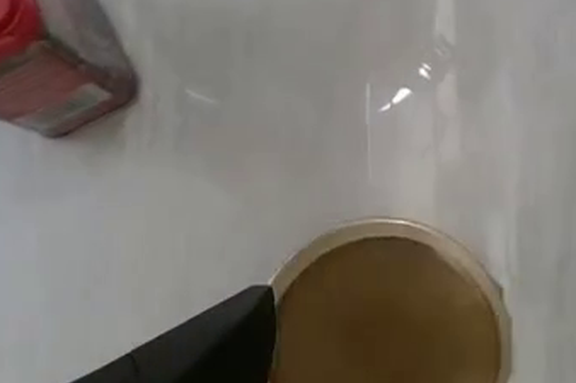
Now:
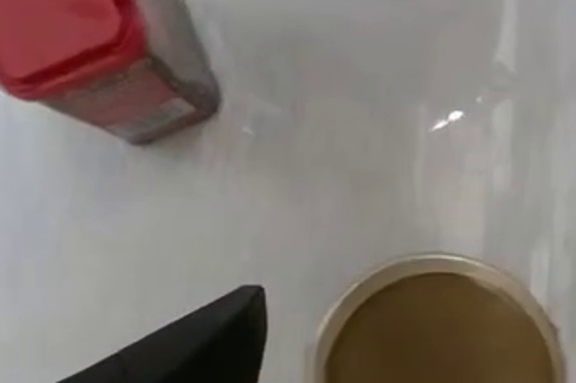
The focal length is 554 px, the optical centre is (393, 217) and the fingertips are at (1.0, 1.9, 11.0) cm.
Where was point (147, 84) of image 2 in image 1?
[50, 69]
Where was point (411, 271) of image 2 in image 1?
[352, 237]
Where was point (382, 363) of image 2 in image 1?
[324, 333]
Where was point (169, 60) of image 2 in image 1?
[73, 42]
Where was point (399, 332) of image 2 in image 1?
[343, 300]
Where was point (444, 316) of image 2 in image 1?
[388, 281]
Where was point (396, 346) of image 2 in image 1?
[337, 314]
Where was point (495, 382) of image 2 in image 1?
[441, 345]
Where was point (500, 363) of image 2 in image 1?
[445, 326]
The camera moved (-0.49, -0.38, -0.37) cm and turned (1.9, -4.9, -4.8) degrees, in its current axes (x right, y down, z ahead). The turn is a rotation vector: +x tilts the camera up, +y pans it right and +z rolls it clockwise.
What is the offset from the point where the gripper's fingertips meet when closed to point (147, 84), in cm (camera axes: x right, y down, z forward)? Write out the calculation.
Match in image 1: (50, 69)
Lens distortion: small, but there's too little parallax to triangulate reliably
Depth ≈ 18.6 cm
Right of the camera = (x − centre x) × depth ÷ focal length = (147 − 393) × 18.6 ÷ 554 = -8.3 cm
Down from the camera = (y − centre y) × depth ÷ focal length = (84 − 217) × 18.6 ÷ 554 = -4.5 cm
Offset = (right, down, depth) − fingertips = (-8.3, -4.5, 18.6) − (1.0, 1.9, 11.0) = (-9.3, -6.4, 7.6) cm
Between the fingers? no
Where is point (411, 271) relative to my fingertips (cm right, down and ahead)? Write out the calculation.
Match in image 1: (352, 237)
Lens distortion: small
With the camera's turn undone = (352, 237) rotated by (-1.9, 4.9, 4.8) degrees = (397, 254)
Parallax in y = 254 − 271 = -17 px
Pixels from centre = 254 − 217 = 37 px
Depth = (focal length × move down − pixels from centre × move ahead) ÷ parallax = (554 × (-0.38) − 37 × (-0.37)) ÷ (-17) = (-210.52 − (-13.69)) ÷ (-17) = -196.83 ÷ (-17) = 11.6 cm
Right of the camera = (x − centre x) × depth ÷ focal length = (411 − 393) × 11.6 ÷ 554 = 0.4 cm
Down from the camera = (y − centre y) × depth ÷ focal length = (271 − 217) × 11.6 ÷ 554 = 1.1 cm
Offset = (right, down, depth) − fingertips = (0.4, 1.1, 11.6) − (1.0, 1.9, 11.0) = (-0.6, -0.8, 0.6) cm
Between the fingers? maybe
